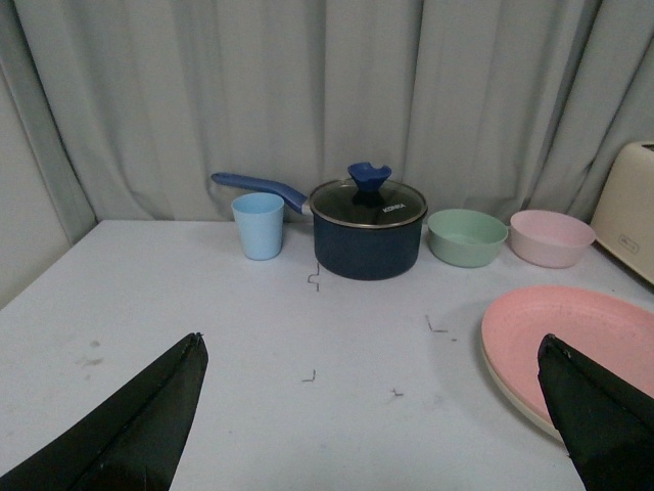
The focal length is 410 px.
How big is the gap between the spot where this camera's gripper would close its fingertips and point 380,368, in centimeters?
35.5

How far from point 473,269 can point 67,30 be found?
0.644 meters

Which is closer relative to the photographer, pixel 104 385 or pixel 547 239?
pixel 104 385

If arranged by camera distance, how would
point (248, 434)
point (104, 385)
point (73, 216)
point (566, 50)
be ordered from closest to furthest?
point (248, 434)
point (104, 385)
point (566, 50)
point (73, 216)

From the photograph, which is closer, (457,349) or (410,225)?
(457,349)

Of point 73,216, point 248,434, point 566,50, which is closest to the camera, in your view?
point 248,434

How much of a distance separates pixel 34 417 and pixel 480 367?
1.473 ft

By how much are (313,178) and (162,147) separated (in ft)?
0.774

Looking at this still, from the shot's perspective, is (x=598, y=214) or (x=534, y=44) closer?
(x=534, y=44)

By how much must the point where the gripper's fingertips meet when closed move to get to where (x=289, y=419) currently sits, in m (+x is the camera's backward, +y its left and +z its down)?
(-0.281, 0.044, 0.137)

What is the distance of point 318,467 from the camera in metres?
0.342

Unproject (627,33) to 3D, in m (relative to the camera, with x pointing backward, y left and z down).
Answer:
(-0.523, -0.389, -0.282)

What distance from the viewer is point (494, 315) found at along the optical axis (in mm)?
462

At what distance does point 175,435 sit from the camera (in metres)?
0.086

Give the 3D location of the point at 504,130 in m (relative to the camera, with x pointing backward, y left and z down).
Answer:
(-0.616, -0.270, -0.184)

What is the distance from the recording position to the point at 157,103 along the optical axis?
58.1 cm

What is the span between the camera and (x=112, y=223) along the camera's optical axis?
730 mm

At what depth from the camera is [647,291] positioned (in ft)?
1.828

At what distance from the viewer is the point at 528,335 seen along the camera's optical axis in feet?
1.516

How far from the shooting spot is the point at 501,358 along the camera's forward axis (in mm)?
419

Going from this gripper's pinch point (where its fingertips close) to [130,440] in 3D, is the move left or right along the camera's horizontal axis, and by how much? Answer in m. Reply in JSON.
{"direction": "left", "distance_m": 0.043}

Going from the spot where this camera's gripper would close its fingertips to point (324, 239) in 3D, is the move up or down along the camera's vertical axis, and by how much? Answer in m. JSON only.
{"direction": "up", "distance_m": 0.038}

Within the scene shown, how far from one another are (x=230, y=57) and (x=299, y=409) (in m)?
0.454

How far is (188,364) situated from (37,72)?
0.675 meters

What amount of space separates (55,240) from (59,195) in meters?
0.071

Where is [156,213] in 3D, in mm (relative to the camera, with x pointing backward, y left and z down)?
(-721, 301, -68)

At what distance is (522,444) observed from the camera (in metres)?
0.359
